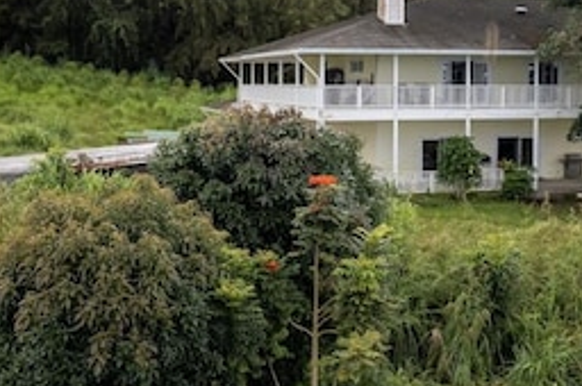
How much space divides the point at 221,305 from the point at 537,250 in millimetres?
4699

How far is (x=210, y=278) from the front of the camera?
442 cm

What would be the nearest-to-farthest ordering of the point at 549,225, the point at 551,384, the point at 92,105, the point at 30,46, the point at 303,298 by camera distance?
the point at 303,298 < the point at 551,384 < the point at 549,225 < the point at 92,105 < the point at 30,46

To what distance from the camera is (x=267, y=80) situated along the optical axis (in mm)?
22958

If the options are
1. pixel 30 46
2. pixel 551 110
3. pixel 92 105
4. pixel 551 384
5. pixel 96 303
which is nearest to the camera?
pixel 96 303

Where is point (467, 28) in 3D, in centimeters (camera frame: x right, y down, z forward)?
(505, -471, 2029)

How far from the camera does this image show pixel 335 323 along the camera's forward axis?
4945mm

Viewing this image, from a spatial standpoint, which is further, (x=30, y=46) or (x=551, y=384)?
(x=30, y=46)

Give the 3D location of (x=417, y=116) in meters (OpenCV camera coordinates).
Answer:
(3.30, -2.00, 18.76)

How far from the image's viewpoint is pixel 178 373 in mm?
4286

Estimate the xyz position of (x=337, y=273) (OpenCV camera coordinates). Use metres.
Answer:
(0.30, 0.50, 4.66)

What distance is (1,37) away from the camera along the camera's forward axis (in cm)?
3263

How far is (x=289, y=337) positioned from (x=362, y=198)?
1155 mm

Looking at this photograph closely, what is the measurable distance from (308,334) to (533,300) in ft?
9.85

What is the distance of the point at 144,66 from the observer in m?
32.5

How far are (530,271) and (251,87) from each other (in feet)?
53.2

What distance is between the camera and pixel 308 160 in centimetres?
528

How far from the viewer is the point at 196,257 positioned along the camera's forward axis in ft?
14.3

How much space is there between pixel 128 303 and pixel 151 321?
6.5 inches

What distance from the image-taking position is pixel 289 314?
484cm

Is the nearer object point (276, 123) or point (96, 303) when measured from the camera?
point (96, 303)

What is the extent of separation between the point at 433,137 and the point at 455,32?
9.82 ft
